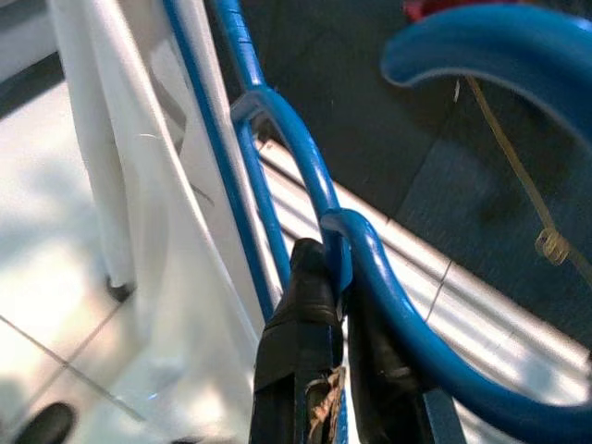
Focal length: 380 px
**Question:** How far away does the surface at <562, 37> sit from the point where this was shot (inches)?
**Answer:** About 3 inches.

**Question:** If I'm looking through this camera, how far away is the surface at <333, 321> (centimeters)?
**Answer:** I'd say 7 centimeters.

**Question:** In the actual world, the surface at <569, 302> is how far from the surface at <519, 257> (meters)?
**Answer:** approx 0.17 meters

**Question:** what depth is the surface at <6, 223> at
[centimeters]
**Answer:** The depth is 71 centimeters.

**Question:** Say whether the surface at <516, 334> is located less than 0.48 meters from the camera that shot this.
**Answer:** No.

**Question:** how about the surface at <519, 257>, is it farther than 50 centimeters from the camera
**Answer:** Yes.

